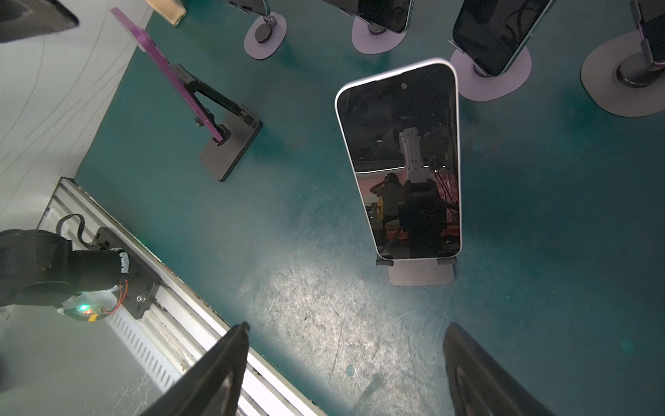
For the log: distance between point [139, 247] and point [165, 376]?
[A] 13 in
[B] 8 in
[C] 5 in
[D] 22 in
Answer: B
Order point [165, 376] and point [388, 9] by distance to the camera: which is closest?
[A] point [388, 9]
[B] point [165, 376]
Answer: A
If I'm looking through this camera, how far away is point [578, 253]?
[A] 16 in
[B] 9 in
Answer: B
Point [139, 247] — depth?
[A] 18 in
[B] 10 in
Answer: A
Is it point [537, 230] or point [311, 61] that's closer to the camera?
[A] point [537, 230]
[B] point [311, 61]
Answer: A
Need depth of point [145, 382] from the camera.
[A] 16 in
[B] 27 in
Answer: A
